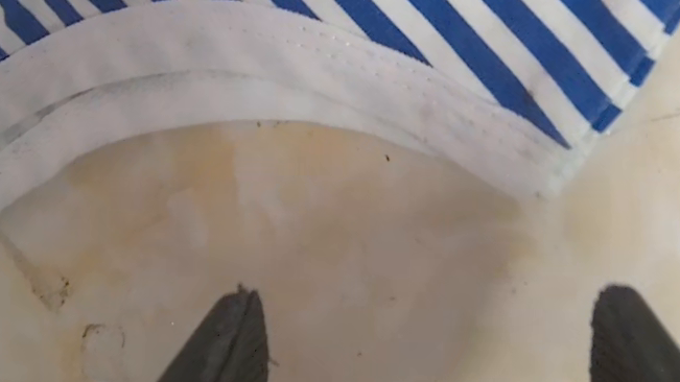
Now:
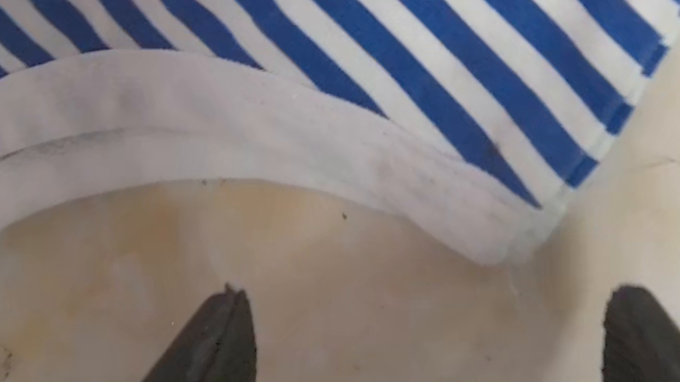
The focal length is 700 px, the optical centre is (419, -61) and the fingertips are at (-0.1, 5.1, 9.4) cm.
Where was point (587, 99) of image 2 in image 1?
[613, 53]
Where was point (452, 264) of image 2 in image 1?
[488, 198]
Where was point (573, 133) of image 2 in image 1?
[601, 83]
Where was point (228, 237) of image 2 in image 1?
[279, 175]
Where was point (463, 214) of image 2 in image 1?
[499, 153]
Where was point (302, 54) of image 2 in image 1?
[356, 7]
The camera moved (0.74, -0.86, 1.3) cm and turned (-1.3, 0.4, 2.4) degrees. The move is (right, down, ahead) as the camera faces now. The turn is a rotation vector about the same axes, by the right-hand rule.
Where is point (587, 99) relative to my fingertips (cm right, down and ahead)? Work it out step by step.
Same point in image 1: (613, 53)
Lens distortion: small
With the camera's turn undone = (613, 53) rotated by (1.3, -0.4, -2.4) degrees = (611, 28)
Disparity in y = 28 - 99 = -71 px
Pixels from centre = 28 - (-61) = 89 px
Depth = (focal length · move down - pixels from centre · move ahead) / disparity = (700 · (-0.86) - 89 · 1.3) / (-71) = (-602 - 115.7) / (-71) = -717.7 / (-71) = 10.1 cm
Right of the camera = (x - centre x) · depth / focal length = (587 - 419) · 10.1 / 700 = 2.4 cm
Down from the camera = (y - centre y) · depth / focal length = (99 - (-61)) · 10.1 / 700 = 2.3 cm
Offset = (right, down, depth) - fingertips = (2.4, 2.3, 10.1) - (-0.1, 5.1, 9.4) = (2.5, -2.8, 0.7) cm
Between the fingers? no
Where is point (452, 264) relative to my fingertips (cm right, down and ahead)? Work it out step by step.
Same point in image 1: (488, 198)
Lens distortion: small
With the camera's turn undone = (488, 198) rotated by (1.3, -0.4, -2.4) degrees = (493, 177)
Disparity in y = 177 - 264 = -87 px
Pixels from centre = 177 - (-61) = 238 px
Depth = (focal length · move down - pixels from centre · move ahead) / disparity = (700 · (-0.86) - 238 · 1.3) / (-87) = (-602 - 309.4) / (-87) = -911.4 / (-87) = 10.5 cm
Right of the camera ≈ 0.5 cm
Down from the camera ≈ 4.6 cm
Offset = (right, down, depth) - fingertips = (0.5, 4.6, 10.5) - (-0.1, 5.1, 9.4) = (0.6, -0.5, 1.1) cm
Between the fingers? maybe
